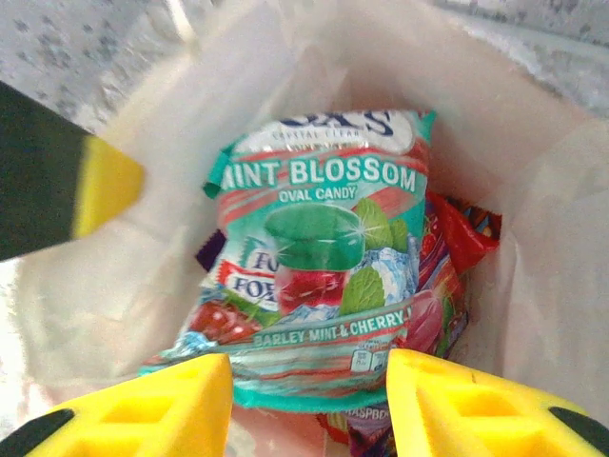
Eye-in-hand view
Operator: What distance separates the red packet seen at (461, 228) from the camera?
Robot: 8.3 inches
Operator: How much distance lies between the teal snack seen at (324, 248) and the point at (173, 183), point to point?
Robot: 2.9 inches
Operator: Measured from the camera, is the point at (24, 273) farther than the point at (110, 65)? Answer yes or no.
Robot: no
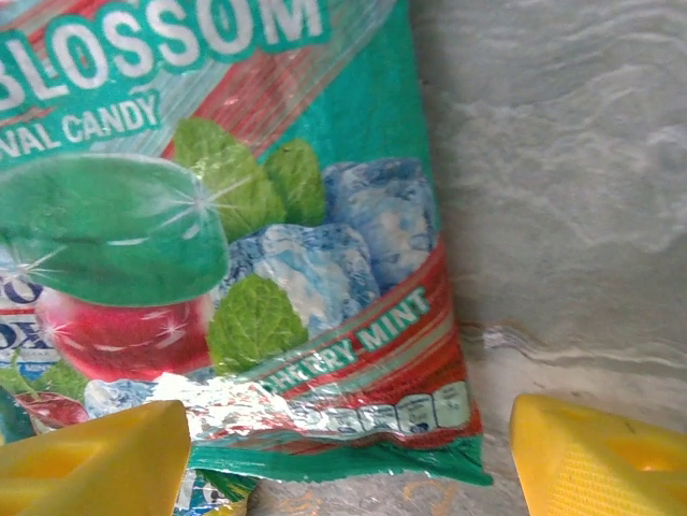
Operator: What distance separates the table seen at (557, 215) from the camera?
Robot: 3.2 inches
Operator: How much distance lies between the point at (360, 57) and the teal packet seen at (215, 237), point to point?
Robot: 1.6 inches
